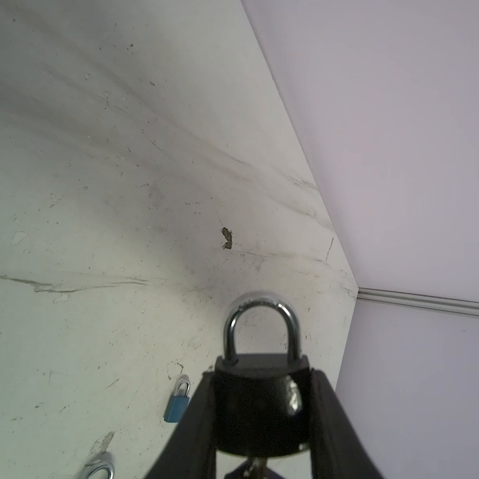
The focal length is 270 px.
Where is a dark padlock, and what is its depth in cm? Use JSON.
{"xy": [262, 383], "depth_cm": 8.4}
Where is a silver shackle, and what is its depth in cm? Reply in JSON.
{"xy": [260, 298], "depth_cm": 8.8}
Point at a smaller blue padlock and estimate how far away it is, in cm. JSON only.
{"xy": [174, 401], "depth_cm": 31.1}
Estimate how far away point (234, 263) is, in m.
0.404
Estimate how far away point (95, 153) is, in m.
0.250
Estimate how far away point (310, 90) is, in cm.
49.0
